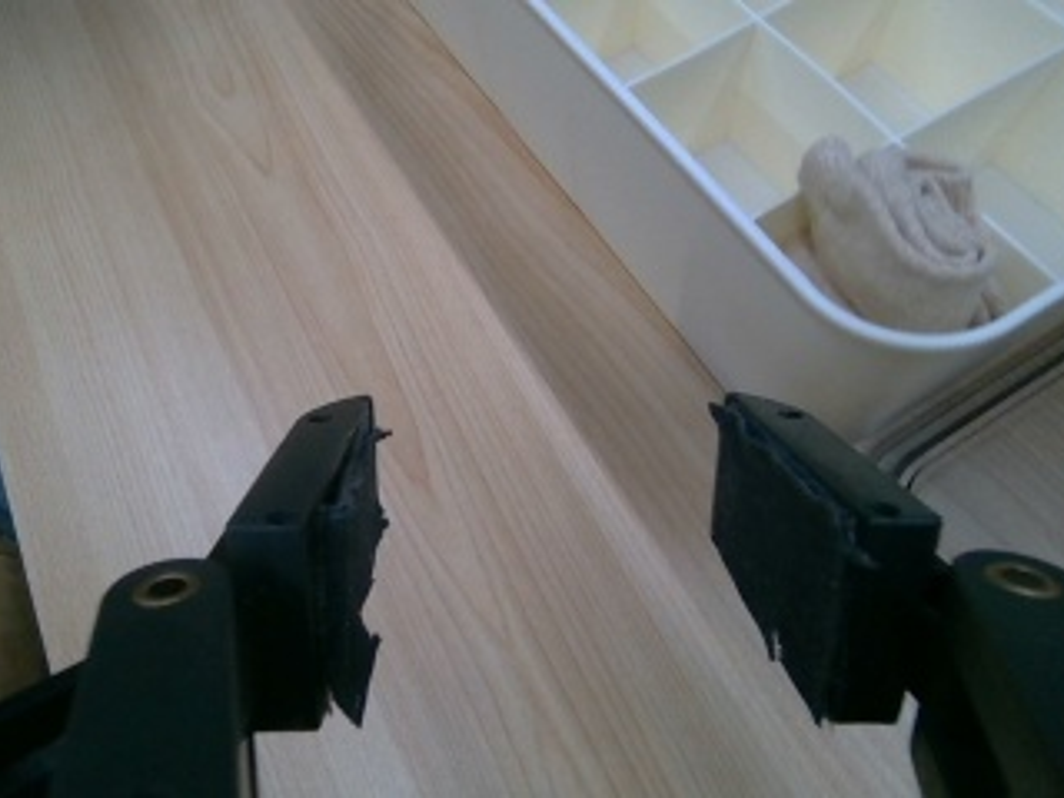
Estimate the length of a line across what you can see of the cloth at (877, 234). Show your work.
Real span ~ 3.6 cm
Edges: (809, 234), (982, 234)
Span in the image = 982 - 809 = 173 px
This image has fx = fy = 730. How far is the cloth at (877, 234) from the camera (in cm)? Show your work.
Distance from the camera = focal length * real span / span in the image = 730 * 3.6 / 173 = 15.2 cm
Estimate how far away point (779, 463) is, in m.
0.082
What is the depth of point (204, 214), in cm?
27.2
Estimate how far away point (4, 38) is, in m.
0.330
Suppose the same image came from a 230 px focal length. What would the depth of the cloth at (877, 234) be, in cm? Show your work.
Distance from the camera = focal length * real span / span in the image = 230 * 3.6 / 173 = 4.8 cm
